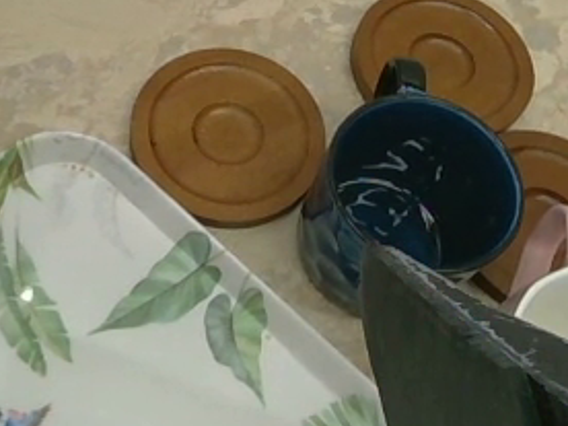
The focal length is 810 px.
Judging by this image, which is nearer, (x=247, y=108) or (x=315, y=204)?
(x=315, y=204)

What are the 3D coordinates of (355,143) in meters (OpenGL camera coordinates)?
(0.033, 0.034, -0.390)

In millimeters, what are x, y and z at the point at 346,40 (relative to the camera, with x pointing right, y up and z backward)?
(38, 107, -499)

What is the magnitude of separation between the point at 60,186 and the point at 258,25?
162 millimetres

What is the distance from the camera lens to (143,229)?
1.373 ft

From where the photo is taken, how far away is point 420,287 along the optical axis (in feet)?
0.409

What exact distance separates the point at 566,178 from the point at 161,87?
0.767 feet

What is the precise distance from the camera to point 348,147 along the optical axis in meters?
0.385

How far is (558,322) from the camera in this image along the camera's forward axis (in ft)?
1.143

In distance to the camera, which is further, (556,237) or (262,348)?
(262,348)

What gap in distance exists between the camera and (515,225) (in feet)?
1.218

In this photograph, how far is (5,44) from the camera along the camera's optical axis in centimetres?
45.1

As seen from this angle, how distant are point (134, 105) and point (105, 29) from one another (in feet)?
0.208

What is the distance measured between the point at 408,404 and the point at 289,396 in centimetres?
27.8

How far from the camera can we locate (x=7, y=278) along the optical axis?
0.393m

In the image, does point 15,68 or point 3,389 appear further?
point 15,68

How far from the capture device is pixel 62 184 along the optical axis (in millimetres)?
419

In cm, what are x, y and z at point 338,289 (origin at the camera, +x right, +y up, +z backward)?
(2.6, -3.7, -41.0)

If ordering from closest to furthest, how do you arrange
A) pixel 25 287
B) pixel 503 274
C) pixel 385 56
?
pixel 25 287, pixel 503 274, pixel 385 56

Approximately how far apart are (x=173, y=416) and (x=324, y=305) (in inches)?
3.81

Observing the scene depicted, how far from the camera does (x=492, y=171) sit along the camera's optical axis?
39.0 centimetres

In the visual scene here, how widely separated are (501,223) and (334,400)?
115 mm

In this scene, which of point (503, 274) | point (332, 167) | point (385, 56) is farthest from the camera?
point (385, 56)
